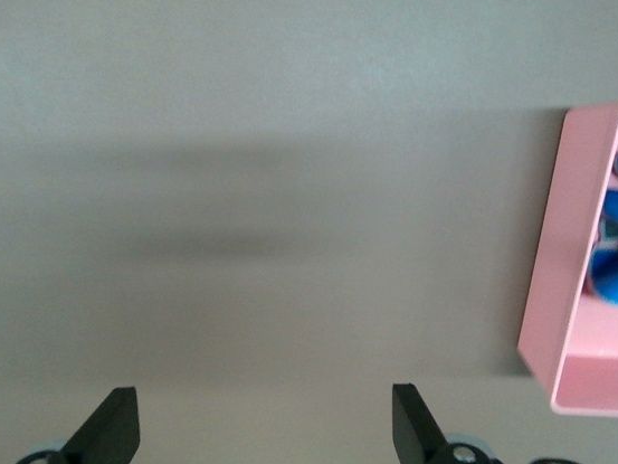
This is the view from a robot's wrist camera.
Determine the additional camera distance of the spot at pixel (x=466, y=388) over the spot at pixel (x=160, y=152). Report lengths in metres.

The gap is 0.084 meters.

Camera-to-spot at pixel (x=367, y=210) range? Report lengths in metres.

Close to 0.502 meters.

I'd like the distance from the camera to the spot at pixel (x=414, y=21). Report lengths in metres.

I'd say 0.445 meters.

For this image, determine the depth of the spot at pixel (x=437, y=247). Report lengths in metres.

The depth is 0.514 meters.

